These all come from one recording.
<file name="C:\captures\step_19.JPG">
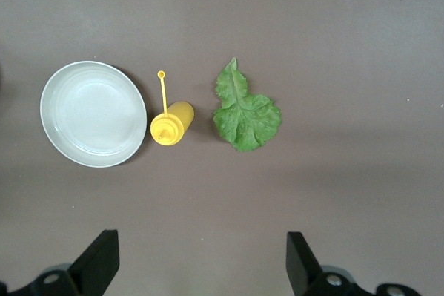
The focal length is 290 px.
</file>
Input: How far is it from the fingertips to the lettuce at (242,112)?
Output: Around 38.2 cm
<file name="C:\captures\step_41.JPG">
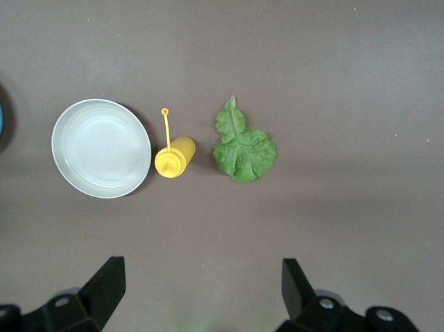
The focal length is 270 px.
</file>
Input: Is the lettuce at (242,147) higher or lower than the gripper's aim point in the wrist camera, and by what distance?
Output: Up by 5.7 cm
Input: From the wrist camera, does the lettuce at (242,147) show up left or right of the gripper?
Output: Right
